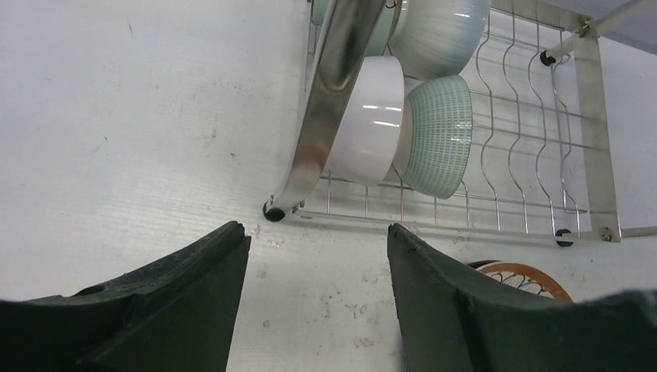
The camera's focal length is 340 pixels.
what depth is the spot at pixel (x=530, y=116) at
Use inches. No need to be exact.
18 in from the camera.

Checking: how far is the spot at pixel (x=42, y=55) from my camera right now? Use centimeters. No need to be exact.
About 31 cm.

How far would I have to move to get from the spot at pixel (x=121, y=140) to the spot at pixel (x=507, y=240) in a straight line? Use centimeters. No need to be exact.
About 44 cm.

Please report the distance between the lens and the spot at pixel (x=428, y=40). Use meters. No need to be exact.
0.27 m or so.

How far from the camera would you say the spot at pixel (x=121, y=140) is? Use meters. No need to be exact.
The spot at pixel (x=121, y=140) sits about 0.31 m away.

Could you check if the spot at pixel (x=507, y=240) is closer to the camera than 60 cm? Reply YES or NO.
YES

